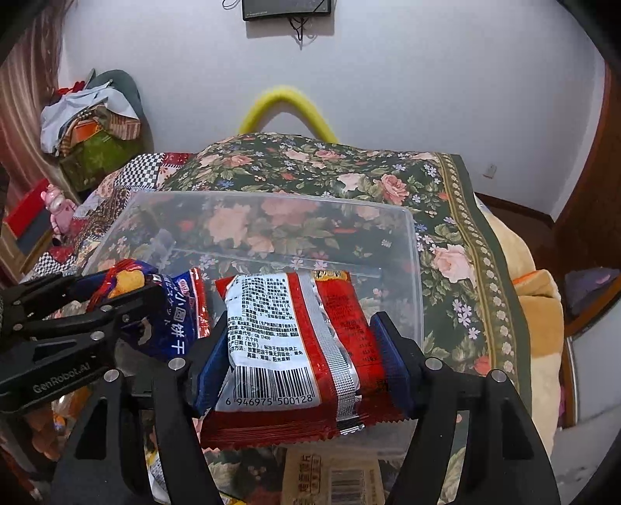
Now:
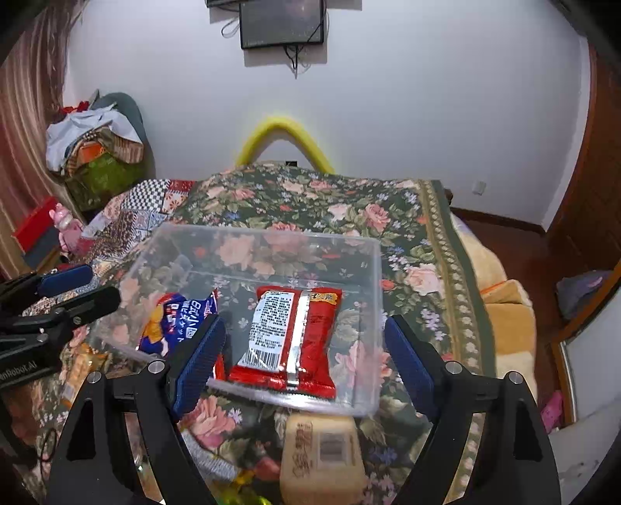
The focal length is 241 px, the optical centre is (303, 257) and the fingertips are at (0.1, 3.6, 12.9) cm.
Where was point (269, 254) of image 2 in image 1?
[268, 227]
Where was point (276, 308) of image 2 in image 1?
[265, 293]
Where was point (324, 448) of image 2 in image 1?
[337, 489]
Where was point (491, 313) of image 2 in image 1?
[524, 307]
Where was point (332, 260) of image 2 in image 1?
[345, 235]
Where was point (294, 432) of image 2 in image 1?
[296, 467]
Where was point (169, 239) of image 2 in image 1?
[149, 211]
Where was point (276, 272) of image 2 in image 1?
[276, 249]
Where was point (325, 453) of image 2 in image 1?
[337, 496]
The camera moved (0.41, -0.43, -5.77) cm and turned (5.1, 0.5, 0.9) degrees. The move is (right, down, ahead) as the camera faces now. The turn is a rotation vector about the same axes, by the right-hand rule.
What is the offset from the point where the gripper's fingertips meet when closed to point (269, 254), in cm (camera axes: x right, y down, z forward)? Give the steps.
Same point in image 1: (268, 227)
Lens distortion: small
Without the rotation = (268, 227) rotated by (-5.1, -0.5, -0.9) degrees = (266, 249)
Parallax in y = 249 − 254 = -5 px, too small to triangulate
Depth by eye ≈ 26.0 cm
Right of the camera = (x − centre x) × depth / focal length = (269 − 303) × 26.0 / 241 = -3.7 cm
Down from the camera = (y − centre y) × depth / focal length = (254 − 257) × 26.0 / 241 = -0.3 cm
Offset = (right, down, depth) − fingertips = (-3.7, -0.3, 26.0) − (0.1, 3.6, 12.9) = (-3.8, -3.9, 13.1) cm
Is that point where the fingertips would close? no
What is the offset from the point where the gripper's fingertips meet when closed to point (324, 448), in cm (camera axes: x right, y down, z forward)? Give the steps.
Same point in image 1: (337, 489)
Lens distortion: too large to triangulate
Depth by eye ≈ 12.5 cm
Right of the camera ≈ 1.4 cm
Down from the camera ≈ 12.9 cm
Offset = (right, down, depth) − fingertips = (1.4, 12.9, 12.5) − (0.1, 3.6, 12.9) = (1.3, 9.3, -0.4) cm
Is that point where the fingertips would close? no
